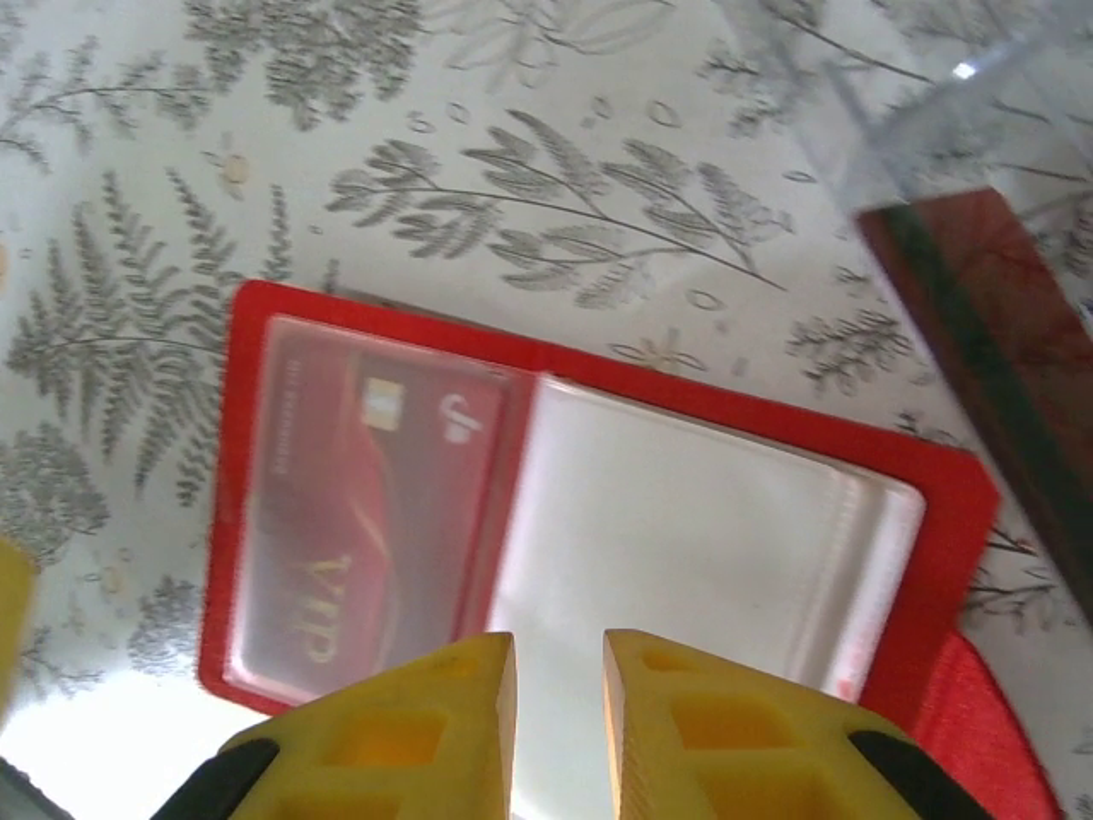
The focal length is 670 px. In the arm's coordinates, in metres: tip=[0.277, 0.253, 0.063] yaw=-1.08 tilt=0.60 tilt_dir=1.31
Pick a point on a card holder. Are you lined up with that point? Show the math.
Card holder: pixel (581, 511)
Where the gripper would land, going straight down: (664, 571)
Gap right in the picture ≈ -0.018 m
Gap up in the picture ≈ 0.011 m
Picture right, in the arm's axes = (cos(yaw), sin(yaw)) = (cos(-1.08), sin(-1.08)) = (0.471, -0.882)
Picture up, in the arm's axes = (-sin(yaw), cos(yaw)) = (0.882, 0.471)
Move = gap right × picture right + gap up × picture up = -0.018 × (0.471, -0.882) + 0.011 × (0.882, 0.471) = (0.001, 0.021) m
New position = tip + move = (0.277, 0.253) + (0.001, 0.021) = (0.278, 0.274) m
Length of the move = √(0.001² + 0.021²) = 0.021 m
Lined up (within 0.02 m)? 0.021 ≥ 0.02, so no
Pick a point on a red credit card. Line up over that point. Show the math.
Red credit card: pixel (368, 511)
Where the gripper would land, going straight down: (664, 571)
Gap right in the picture ≈ -0.064 m
Gap up in the picture ≈ 0.010 m
Picture right, in the arm's axes = (cos(yaw), sin(yaw)) = (cos(-1.08), sin(-1.08)) = (0.471, -0.882)
Picture up, in the arm's axes = (-sin(yaw), cos(yaw)) = (0.882, 0.471)
Move = gap right × picture right + gap up × picture up = -0.064 × (0.471, -0.882) + 0.010 × (0.882, 0.471) = (-0.021, 0.061) m
New position = tip + move = (0.277, 0.253) + (-0.021, 0.061) = (0.256, 0.314) m
Length of the move = √((-0.021)² + 0.061²) = 0.065 m
Lined up to begin with (within 0.02 m)? 0.065 ≥ 0.02, so no
